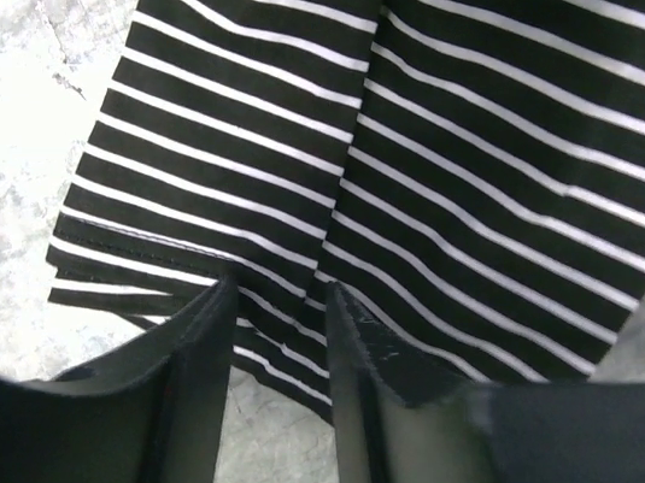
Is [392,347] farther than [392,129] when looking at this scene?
No

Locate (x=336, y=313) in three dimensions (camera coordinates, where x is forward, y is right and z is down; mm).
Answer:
(114, 3, 17)

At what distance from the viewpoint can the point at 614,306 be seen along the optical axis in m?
0.12

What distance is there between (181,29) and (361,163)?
0.204 ft

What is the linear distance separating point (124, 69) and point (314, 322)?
0.09 m

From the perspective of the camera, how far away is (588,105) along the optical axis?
0.11 m

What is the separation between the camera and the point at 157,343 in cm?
9.0

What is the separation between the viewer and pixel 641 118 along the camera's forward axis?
11.3 cm

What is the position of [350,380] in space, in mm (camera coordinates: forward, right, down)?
(81, 5, 24)

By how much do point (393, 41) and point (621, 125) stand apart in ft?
0.20

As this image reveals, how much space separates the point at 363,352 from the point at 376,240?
61 millimetres

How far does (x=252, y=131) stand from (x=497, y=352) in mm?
93

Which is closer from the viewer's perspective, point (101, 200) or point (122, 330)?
point (101, 200)

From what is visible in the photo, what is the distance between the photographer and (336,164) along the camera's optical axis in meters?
0.14

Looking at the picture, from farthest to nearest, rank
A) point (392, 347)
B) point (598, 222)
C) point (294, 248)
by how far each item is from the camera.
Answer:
point (294, 248), point (598, 222), point (392, 347)

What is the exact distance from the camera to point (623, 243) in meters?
0.12

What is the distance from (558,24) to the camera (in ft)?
0.36

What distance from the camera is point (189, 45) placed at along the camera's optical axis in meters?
0.13

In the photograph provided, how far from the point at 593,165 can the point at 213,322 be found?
0.10m

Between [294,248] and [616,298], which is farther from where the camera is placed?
[294,248]

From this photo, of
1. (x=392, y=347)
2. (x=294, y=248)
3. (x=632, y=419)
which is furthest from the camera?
(x=294, y=248)

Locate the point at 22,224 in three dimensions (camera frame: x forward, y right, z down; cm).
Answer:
(14.2, -9.4, -0.5)

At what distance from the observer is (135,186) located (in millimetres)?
135
